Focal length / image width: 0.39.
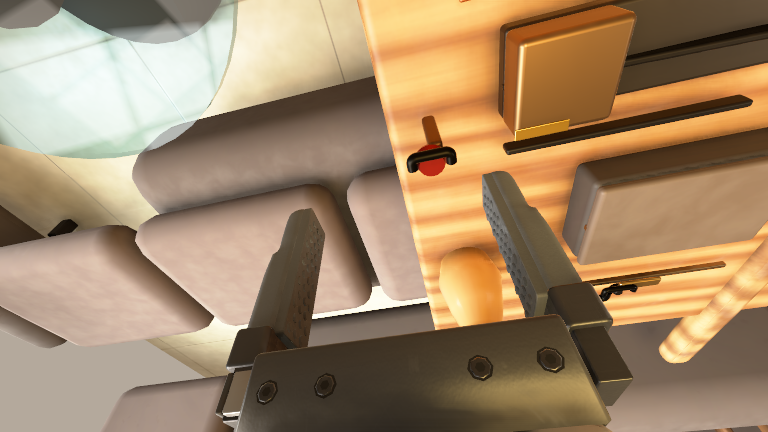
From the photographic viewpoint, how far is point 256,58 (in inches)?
40.32

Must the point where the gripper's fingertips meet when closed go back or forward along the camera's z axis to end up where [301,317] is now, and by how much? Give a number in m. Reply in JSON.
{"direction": "back", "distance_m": 0.029}

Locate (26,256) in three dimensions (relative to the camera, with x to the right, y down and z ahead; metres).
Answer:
(-0.983, 0.111, 0.859)

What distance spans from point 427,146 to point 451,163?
2.7 cm

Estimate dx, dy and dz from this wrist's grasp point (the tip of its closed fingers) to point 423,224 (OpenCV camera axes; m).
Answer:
(0.053, 0.017, 0.338)

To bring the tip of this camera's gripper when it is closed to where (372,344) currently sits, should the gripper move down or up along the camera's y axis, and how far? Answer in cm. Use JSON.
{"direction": "down", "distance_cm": 3.2}

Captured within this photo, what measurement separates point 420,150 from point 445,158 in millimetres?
24

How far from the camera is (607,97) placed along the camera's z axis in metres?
0.280

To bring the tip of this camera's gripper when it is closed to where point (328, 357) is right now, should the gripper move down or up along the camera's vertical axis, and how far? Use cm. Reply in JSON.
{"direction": "down", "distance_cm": 3.5}

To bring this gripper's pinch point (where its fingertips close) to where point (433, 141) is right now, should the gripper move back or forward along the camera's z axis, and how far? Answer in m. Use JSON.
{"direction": "forward", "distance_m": 0.164}

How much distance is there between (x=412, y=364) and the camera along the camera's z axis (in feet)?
0.208

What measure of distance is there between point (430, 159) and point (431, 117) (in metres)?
0.073

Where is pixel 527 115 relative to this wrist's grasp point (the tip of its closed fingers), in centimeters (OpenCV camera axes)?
(12.7, -8.9, 16.0)

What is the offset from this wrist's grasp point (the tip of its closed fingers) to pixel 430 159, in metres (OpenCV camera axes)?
(0.036, -0.047, 0.150)

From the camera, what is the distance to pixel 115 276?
2.888 ft

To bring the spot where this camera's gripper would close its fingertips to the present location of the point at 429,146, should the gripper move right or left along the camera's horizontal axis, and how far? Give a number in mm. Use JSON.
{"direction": "right", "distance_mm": 36}

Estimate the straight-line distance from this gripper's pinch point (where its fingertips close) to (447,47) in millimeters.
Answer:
245

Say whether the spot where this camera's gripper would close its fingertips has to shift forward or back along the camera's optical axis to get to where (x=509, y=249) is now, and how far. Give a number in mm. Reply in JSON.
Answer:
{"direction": "back", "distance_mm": 33}

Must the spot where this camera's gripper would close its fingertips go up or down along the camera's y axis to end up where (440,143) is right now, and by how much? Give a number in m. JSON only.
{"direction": "up", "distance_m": 0.064}

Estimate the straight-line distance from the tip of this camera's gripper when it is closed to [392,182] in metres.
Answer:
0.599
